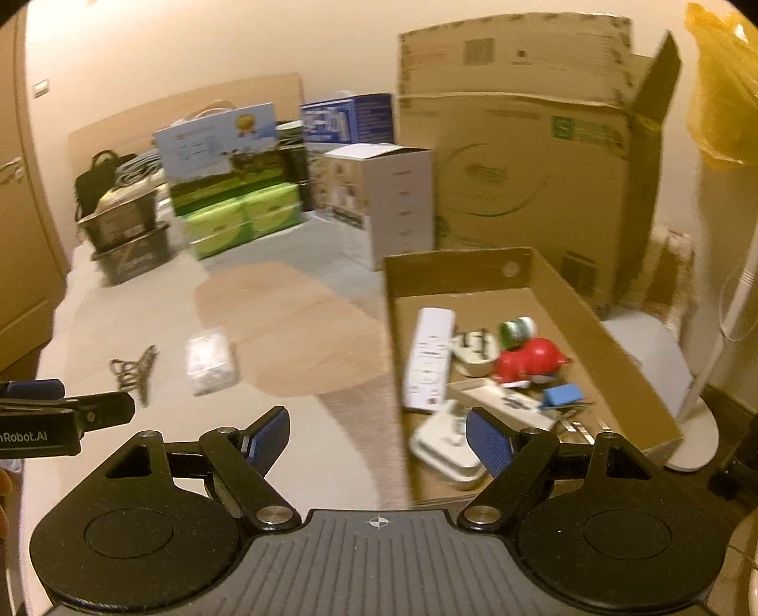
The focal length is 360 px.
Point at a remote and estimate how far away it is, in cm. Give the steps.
Location: (429, 360)
Edge pixels: (408, 356), (450, 362)
Size in the image = √((450 − 408)² + (362 − 356)²) = 42 px
Real size ≈ 4.3 cm
Distance from the camera = focal length × real size ÷ size in the image = 360 × 4.3 ÷ 42 = 36.9 cm
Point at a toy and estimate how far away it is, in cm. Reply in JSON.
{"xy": [531, 360], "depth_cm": 31.1}
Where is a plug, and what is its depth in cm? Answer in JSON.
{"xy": [474, 353], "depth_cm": 35.0}
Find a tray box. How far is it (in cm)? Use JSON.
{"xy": [616, 360], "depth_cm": 27.6}
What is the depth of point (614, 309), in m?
0.424
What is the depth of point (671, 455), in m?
0.185
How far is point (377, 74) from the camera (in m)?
1.309
